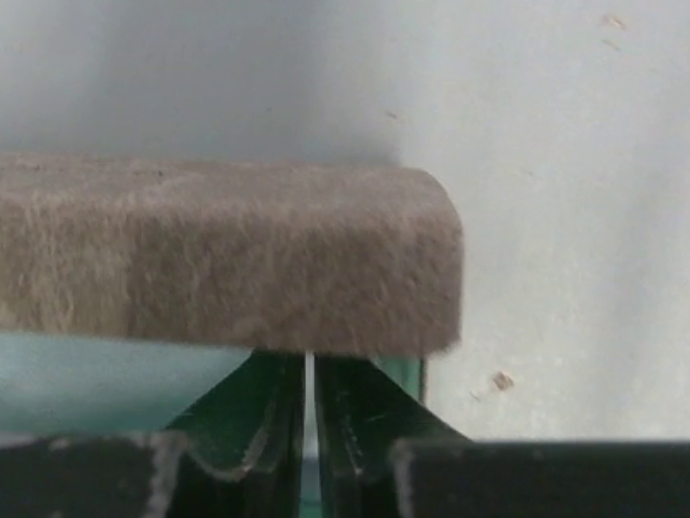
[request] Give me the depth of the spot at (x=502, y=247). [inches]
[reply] 6.1 in
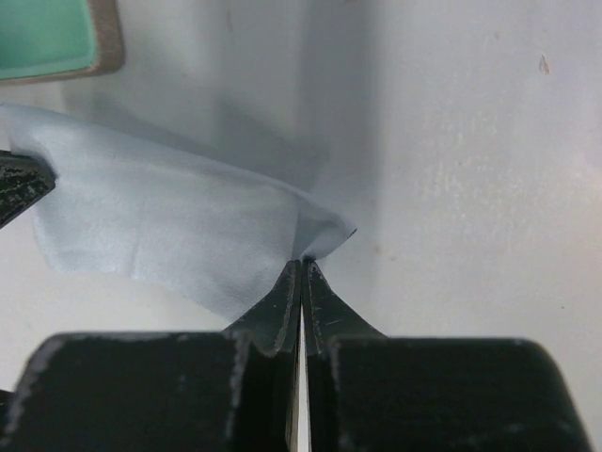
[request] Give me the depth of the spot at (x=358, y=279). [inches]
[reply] 6.3 in
